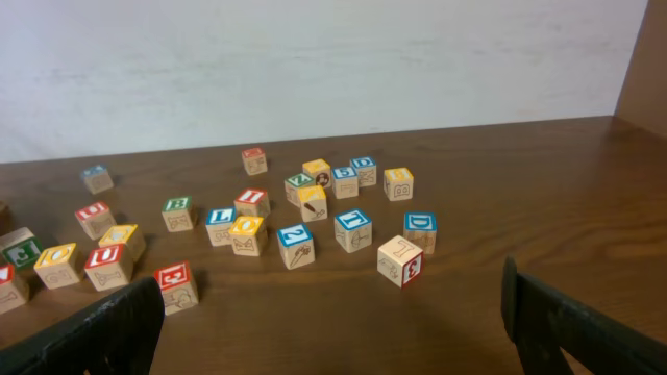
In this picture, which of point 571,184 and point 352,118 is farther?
point 352,118

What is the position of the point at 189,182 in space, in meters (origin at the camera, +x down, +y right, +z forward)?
(-0.005, -0.211, 0.505)

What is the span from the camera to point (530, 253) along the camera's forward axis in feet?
1.100

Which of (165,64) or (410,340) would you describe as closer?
(410,340)

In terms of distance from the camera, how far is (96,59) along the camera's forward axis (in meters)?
0.533

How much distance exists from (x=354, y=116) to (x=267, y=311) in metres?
0.402

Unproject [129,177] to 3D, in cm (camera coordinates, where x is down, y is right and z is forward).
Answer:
(-1.4, -31.9, 53.5)

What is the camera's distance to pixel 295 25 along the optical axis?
0.526 metres

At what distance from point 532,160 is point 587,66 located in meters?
0.247

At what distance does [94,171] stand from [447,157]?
0.529m

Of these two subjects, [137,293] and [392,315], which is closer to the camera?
[137,293]

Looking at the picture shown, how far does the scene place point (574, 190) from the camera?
425 mm

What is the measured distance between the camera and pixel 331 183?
0.457 metres

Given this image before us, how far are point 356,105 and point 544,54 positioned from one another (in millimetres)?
330

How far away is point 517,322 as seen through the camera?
0.090 m

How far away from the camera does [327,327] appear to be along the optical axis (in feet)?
0.914

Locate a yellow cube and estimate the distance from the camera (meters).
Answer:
(57, 264), 0.322 meters

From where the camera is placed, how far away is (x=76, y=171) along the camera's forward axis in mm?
567
